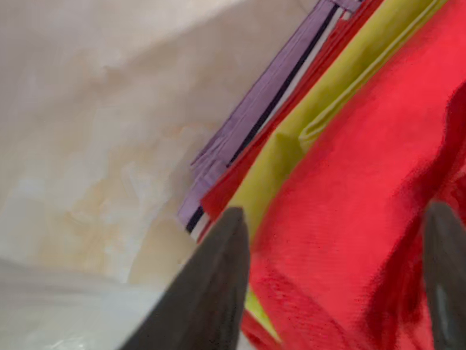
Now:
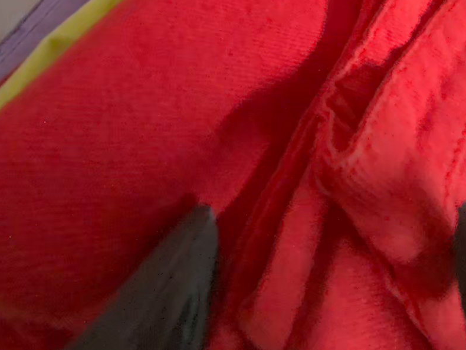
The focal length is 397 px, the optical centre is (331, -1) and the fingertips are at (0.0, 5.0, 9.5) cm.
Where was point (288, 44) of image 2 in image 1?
[421, 150]
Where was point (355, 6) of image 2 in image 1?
[465, 125]
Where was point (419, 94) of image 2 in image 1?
out of view
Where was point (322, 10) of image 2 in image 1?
[442, 125]
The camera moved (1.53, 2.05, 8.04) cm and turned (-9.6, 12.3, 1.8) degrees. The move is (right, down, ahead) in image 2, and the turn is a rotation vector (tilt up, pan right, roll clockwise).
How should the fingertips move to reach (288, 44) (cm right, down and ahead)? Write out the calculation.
Same point in image 1: (421, 150)
Lens distortion: small
Corrected for the turn = (421, 150) rotated by (9.6, -12.3, -1.8) degrees = (335, 73)
Disparity in x = 335 - 288 = 47 px
Pixels from centre = 335 - 331 = 4 px
Depth = (focal length × move right - pixels from centre × move ahead) / disparity = (397 × 1.53 - 4 × 8.04) / 47 = (607.41 - 32.16) / 47 = 575.25 / 47 = 12.2 cm
Right of the camera = (x - centre x) × depth / focal length = (288 - 331) × 12.2 / 397 = -1.3 cm
Down from the camera = (y - centre y) × depth / focal length = (44 - (-1)) × 12.2 / 397 = 1.4 cm
Offset = (right, down, depth) - fingertips = (-1.3, 1.4, 12.2) - (0.0, 5.0, 9.5) = (-1.3, -3.6, 2.7) cm
Between the fingers? no
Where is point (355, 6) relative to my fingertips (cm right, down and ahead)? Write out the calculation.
Same point in image 1: (465, 125)
Lens distortion: small, but non-square pixels can throw off triangulation
Depth ≈ 13.4 cm
Right of the camera = (x - centre x) × depth / focal length = (355 - 331) × 13.4 / 397 = 0.8 cm
Down from the camera = (y - centre y) × depth / focal length = (6 - (-1)) × 13.4 / 397 = 0.2 cm
Offset = (right, down, depth) - fingertips = (0.8, 0.2, 13.4) - (0.0, 5.0, 9.5) = (0.8, -4.8, 3.9) cm
Between the fingers? no
